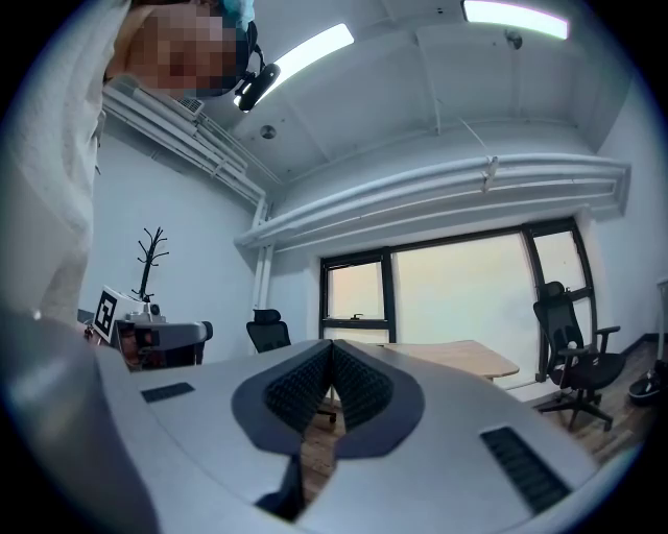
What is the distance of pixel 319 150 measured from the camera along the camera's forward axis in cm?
211.2

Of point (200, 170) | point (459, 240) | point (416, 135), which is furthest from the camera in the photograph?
point (200, 170)

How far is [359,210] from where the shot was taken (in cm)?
148.5

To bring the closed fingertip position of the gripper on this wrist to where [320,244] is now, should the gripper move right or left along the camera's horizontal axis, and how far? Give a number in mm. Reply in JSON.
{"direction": "left", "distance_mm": 137}

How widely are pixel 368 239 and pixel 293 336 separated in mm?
1486

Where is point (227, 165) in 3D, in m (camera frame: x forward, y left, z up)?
(1.668, 1.387, 1.259)

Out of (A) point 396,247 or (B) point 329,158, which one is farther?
(B) point 329,158

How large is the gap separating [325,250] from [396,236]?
2.880 ft

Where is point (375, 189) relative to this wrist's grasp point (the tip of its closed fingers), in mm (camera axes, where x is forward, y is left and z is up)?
(1095, -360, 636)

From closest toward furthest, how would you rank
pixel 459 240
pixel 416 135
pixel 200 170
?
pixel 459 240 < pixel 416 135 < pixel 200 170

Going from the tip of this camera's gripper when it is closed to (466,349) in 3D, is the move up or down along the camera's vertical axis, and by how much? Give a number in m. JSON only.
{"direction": "down", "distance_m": 0.551}

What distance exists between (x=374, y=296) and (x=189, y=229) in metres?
2.505

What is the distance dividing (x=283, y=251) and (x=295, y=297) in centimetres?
78.0

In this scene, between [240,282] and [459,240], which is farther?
[240,282]

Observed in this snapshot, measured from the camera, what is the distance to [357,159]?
79.13 inches

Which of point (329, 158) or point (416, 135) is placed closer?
point (416, 135)

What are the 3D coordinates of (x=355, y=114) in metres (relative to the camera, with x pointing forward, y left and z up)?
(1.574, -0.299, 1.874)

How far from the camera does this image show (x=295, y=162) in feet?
7.577

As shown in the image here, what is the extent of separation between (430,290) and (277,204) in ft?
8.843

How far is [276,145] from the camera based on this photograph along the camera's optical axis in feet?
6.579

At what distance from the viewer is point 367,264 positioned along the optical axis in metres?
1.964

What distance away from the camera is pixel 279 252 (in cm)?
241.9

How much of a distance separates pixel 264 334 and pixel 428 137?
3.033 m

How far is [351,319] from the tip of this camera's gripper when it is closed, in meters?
1.900

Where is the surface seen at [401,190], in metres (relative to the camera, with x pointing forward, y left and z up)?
(1.263, -0.614, 0.622)

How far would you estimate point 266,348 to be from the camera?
1.325 meters

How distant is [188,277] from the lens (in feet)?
5.070
